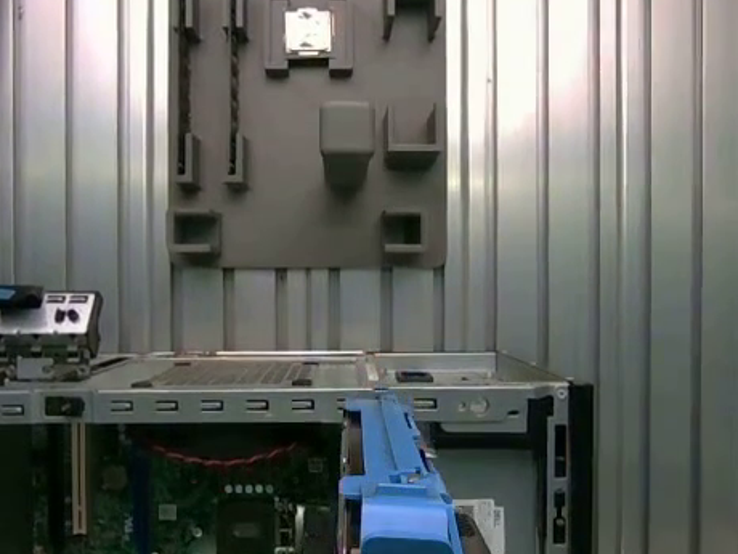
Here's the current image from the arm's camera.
Looking at the blue side rail seen at [397, 521] and pixel [138, 84], the camera sits closer to the blue side rail seen at [397, 521].
Taking depth into account, the blue side rail seen at [397, 521] and pixel [340, 289] are 36.4 centimetres apart.
The depth at pixel [212, 480] is 45.8 centimetres.
The z-distance from the camera to pixel [445, 249] is 48.2 centimetres.
Pixel [547, 325] is at a depth of 48.9 centimetres.
In this image, the depth of pixel [480, 2] is roughly 49.2 centimetres.
The camera is separated from pixel [575, 260] by 49.1 centimetres.
